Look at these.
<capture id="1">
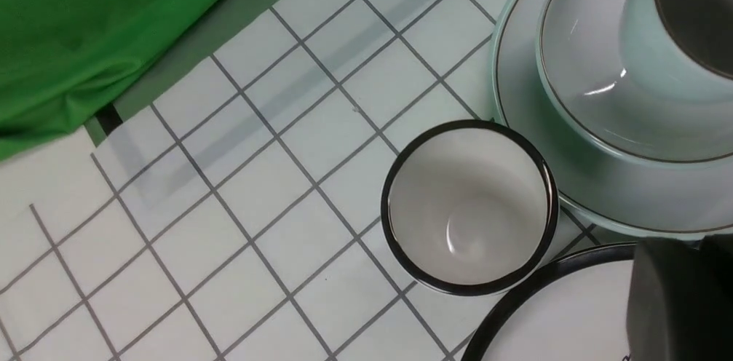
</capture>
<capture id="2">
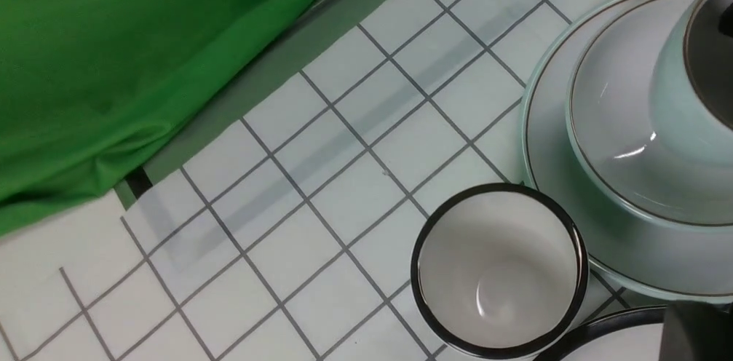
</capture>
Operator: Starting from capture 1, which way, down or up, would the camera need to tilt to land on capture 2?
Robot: up
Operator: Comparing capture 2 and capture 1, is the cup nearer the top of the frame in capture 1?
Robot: yes
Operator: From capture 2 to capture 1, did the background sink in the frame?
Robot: no
